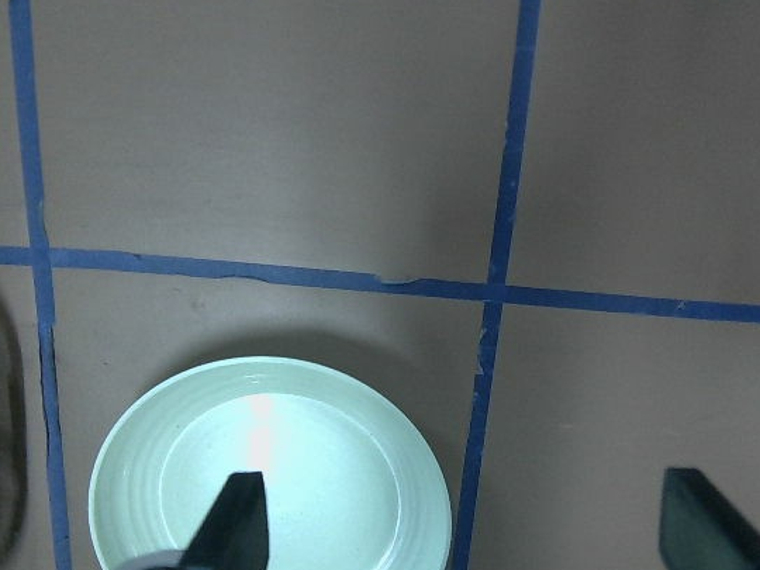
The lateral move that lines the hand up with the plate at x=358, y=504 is 0.05 m left.
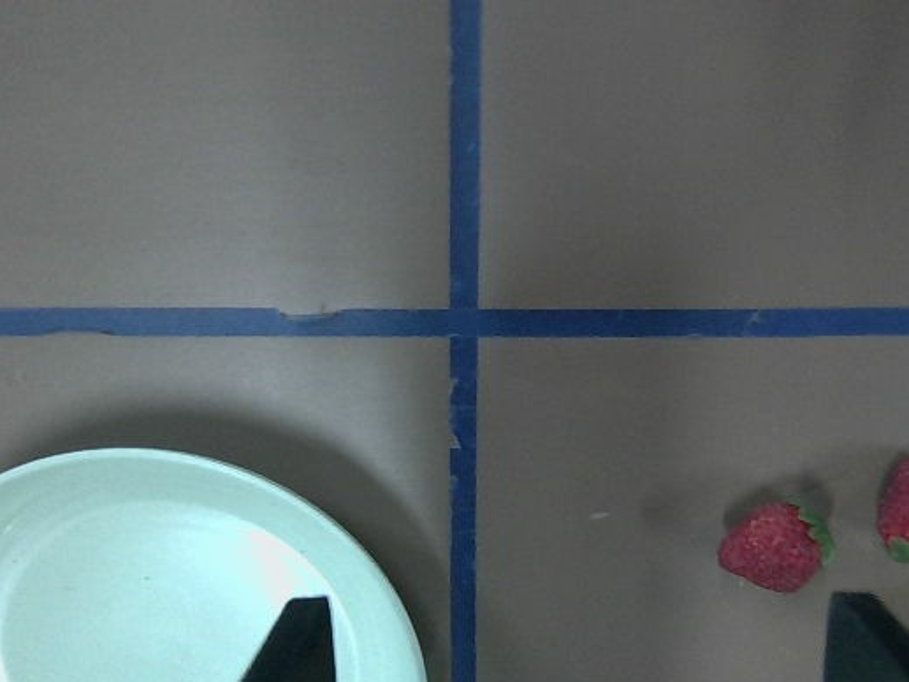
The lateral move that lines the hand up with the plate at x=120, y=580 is 0.16 m left.
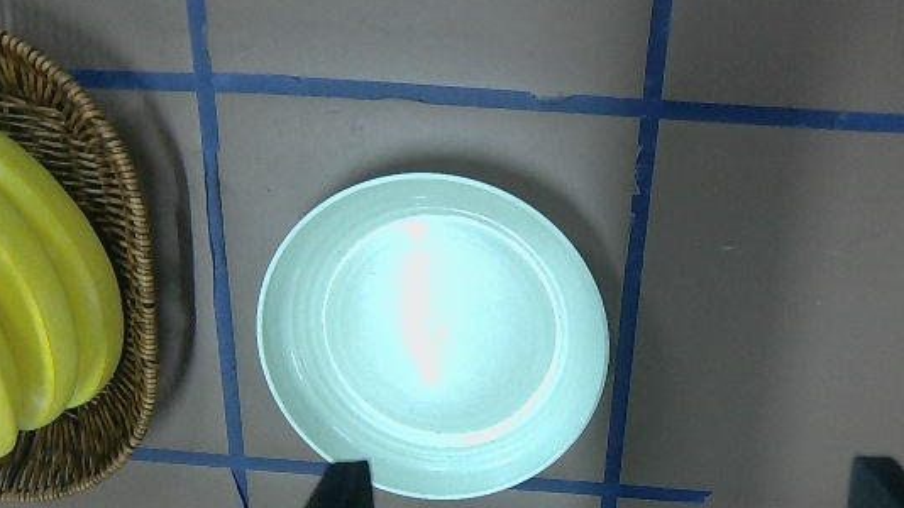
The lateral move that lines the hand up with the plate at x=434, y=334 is 0.09 m left.
